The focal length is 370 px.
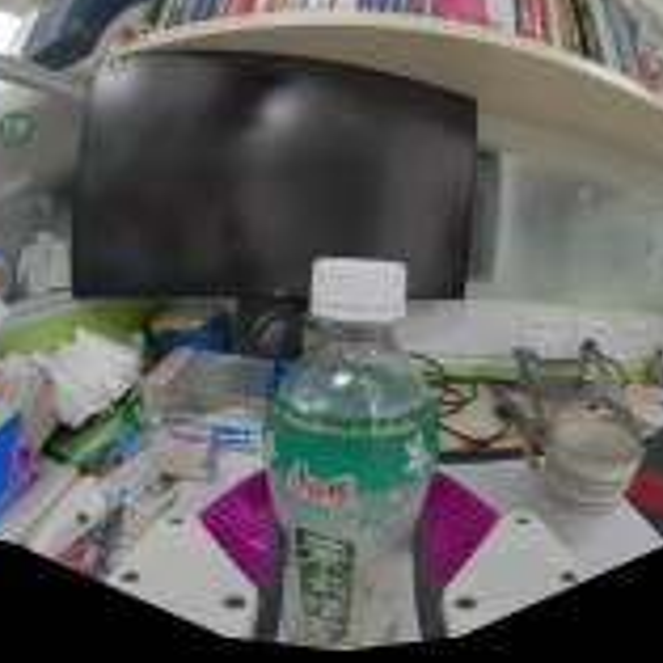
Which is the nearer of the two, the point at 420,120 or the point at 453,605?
the point at 453,605

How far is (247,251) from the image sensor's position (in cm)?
44.1

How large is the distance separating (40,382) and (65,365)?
0.09 metres

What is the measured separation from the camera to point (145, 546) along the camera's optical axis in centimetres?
7.8

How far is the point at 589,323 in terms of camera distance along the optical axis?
22.10 inches

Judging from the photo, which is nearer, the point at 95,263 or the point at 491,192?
the point at 95,263

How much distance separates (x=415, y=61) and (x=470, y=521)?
0.49m

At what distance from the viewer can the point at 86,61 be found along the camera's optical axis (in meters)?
0.32

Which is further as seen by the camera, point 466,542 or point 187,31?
point 187,31

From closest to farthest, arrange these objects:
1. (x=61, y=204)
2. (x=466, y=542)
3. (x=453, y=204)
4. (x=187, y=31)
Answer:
(x=466, y=542), (x=187, y=31), (x=61, y=204), (x=453, y=204)

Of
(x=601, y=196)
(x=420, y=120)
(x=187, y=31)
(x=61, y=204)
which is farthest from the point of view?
(x=601, y=196)

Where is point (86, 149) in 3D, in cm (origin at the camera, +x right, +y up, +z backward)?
(-31.2, 22.3, -34.3)

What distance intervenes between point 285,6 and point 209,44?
117 millimetres

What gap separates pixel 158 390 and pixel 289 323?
0.738ft

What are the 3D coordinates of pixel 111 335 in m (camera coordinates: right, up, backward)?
(-0.323, -0.009, -0.474)

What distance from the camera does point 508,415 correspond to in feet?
1.54

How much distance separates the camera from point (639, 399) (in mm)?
498

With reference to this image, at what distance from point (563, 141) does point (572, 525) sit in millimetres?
617

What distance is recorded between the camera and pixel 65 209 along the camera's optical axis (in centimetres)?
36.4

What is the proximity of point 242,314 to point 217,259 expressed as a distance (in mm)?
118

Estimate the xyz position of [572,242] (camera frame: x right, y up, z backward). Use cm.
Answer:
(44.2, 15.9, -56.0)

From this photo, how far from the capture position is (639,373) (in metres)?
0.57

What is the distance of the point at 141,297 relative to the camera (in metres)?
0.42
